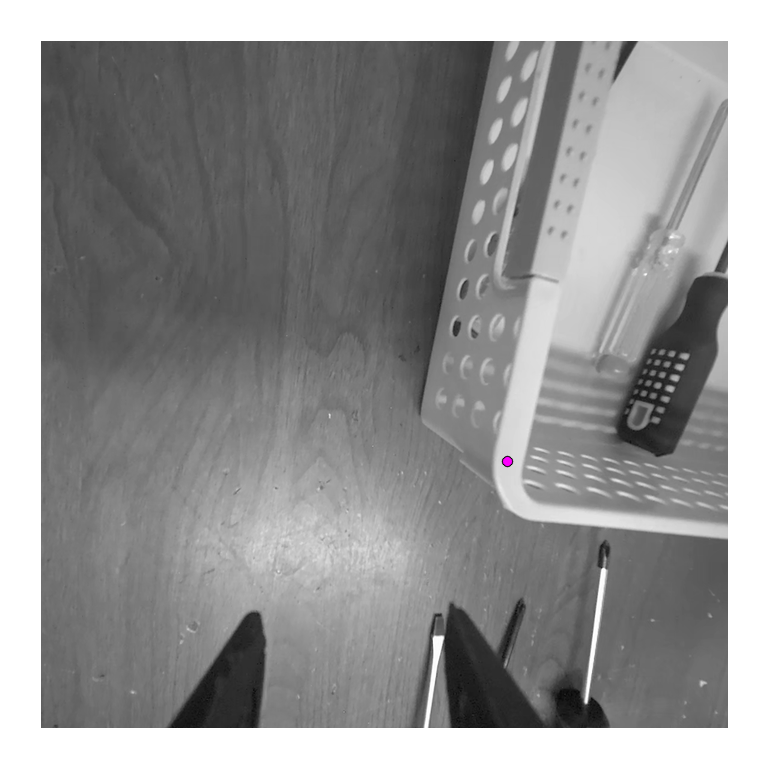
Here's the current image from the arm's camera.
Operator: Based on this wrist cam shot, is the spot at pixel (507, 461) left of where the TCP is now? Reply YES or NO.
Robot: NO
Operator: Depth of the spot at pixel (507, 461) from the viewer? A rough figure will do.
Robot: Roughly 5 inches
